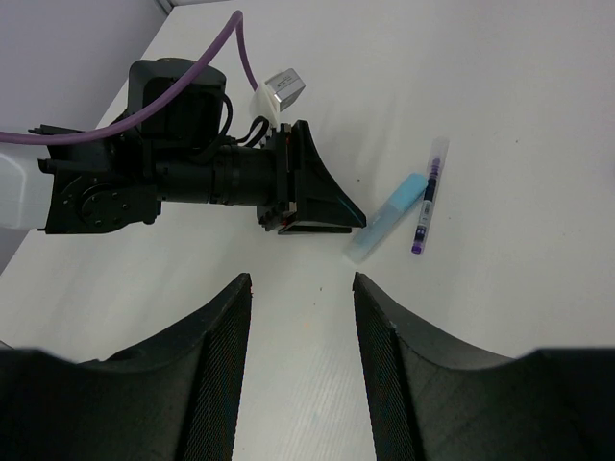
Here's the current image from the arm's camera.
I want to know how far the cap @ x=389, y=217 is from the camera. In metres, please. Close to 0.407 m.
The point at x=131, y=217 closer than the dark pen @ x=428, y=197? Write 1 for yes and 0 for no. 1
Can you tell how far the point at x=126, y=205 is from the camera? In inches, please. 11.4 in or so.
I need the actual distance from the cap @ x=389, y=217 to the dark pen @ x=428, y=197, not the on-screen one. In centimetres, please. Around 4.5 cm, point to point.
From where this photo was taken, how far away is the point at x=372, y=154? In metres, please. 0.453 m or so.
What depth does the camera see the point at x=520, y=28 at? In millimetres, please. The camera is 459 mm from the point at x=520, y=28.
